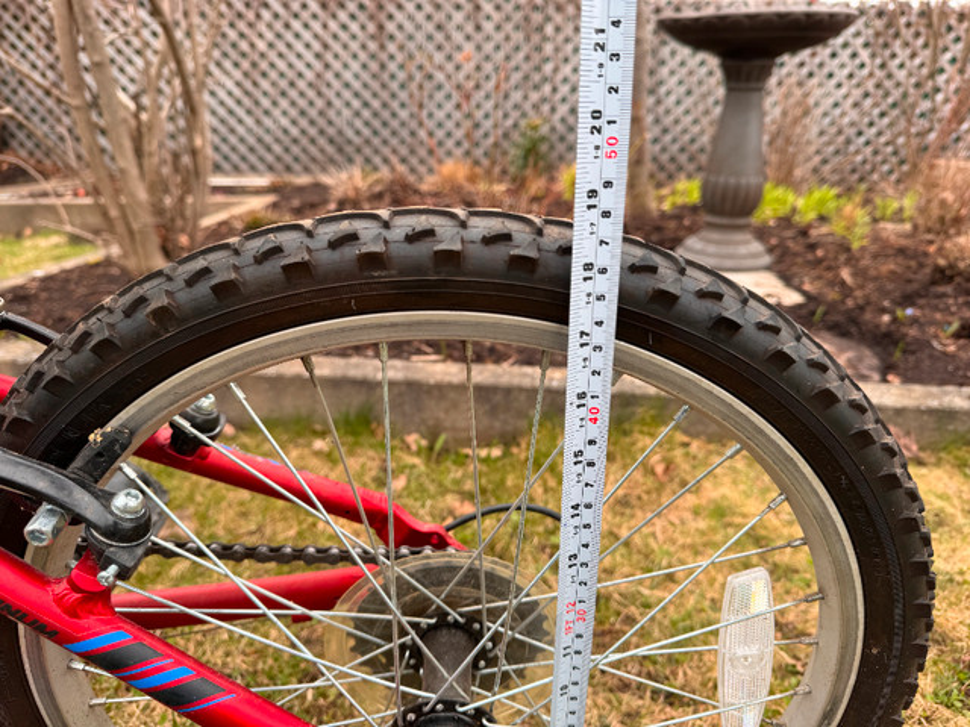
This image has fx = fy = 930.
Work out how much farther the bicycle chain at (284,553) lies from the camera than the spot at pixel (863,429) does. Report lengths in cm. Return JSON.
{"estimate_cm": 17.3}

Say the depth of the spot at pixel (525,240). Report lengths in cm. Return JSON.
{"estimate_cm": 42.5}

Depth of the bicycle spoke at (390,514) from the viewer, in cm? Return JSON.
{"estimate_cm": 48.7}

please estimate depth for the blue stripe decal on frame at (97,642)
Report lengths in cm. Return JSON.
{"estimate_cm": 43.6}

